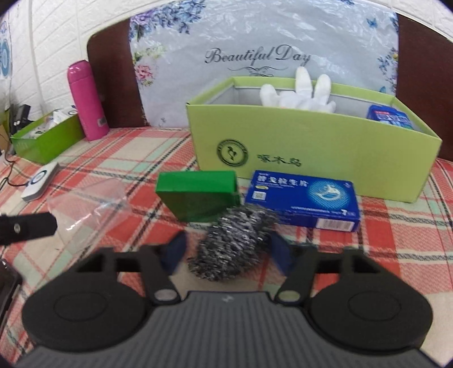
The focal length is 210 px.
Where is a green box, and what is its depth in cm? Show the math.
Location: (198, 195)
Opposite edges: (158, 196), (239, 196)
Apparent size = 239 - 158 = 81 px
Real size ≈ 6.3 cm
Depth = focal length · real size / apparent size = 210 · 6.3 / 81 = 16.3 cm
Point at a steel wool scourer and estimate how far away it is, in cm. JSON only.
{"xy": [235, 241], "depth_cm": 13.6}
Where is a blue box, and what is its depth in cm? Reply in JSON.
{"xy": [303, 199], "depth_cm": 18.1}
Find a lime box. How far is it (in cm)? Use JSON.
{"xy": [311, 147], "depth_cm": 18.9}
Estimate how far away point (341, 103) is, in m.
0.278
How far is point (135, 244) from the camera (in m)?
0.180
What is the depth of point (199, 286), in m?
0.144
